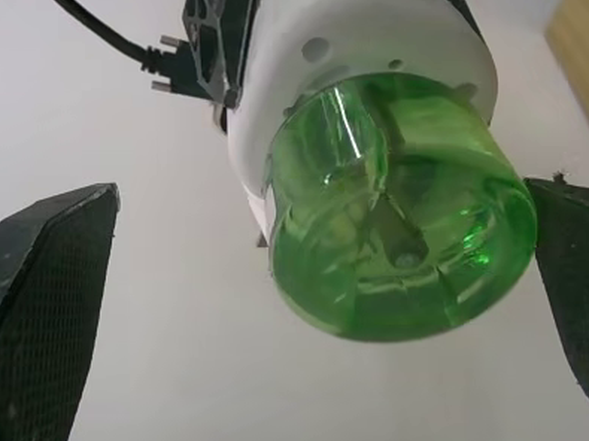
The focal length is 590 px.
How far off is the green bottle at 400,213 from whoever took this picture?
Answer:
9.8 centimeters
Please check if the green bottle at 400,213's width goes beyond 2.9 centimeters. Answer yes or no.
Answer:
Yes
